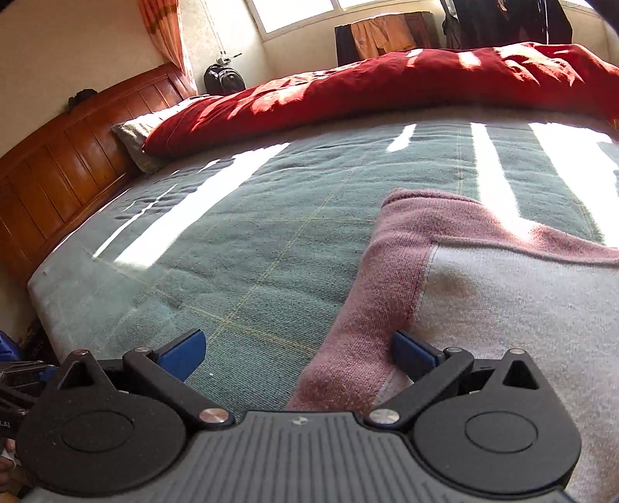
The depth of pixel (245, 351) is 19 cm.
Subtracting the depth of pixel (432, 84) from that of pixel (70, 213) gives 54 cm.
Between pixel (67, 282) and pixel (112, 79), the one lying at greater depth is pixel (112, 79).
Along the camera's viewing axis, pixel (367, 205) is 29 cm out.
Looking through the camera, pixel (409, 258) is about 17 cm away.
